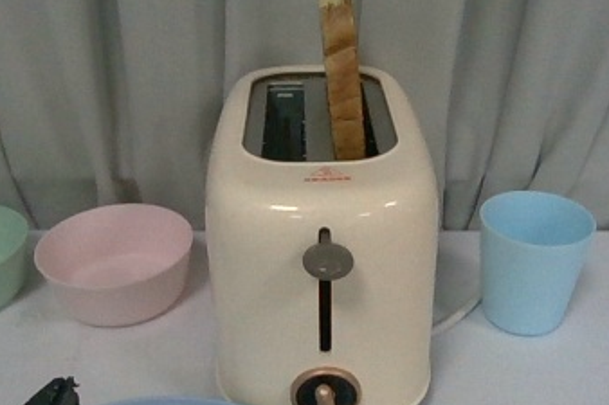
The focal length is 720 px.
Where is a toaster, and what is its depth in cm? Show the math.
Position in the image: (321, 243)
Edge pixels: (208, 246), (436, 246)
Span in pixels = 436 - 208 = 228 px
True span ≈ 12.3 cm
Depth = focal length * true span / span in pixels = 720 * 12.3 / 228 = 38.8 cm
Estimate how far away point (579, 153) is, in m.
0.565
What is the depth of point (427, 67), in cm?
51.8
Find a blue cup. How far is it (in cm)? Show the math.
Position in the image: (518, 303)
Edge pixels: (537, 191), (537, 333)
Span in pixels = 333 - 191 = 142 px
True span ≈ 10.2 cm
Depth = focal length * true span / span in pixels = 720 * 10.2 / 142 = 51.7 cm
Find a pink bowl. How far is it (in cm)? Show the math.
Position in the image: (112, 261)
Edge pixels: (36, 265), (188, 265)
Span in pixels = 188 - 36 = 152 px
True span ≈ 11.3 cm
Depth = focal length * true span / span in pixels = 720 * 11.3 / 152 = 53.5 cm
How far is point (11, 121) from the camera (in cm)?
57.8
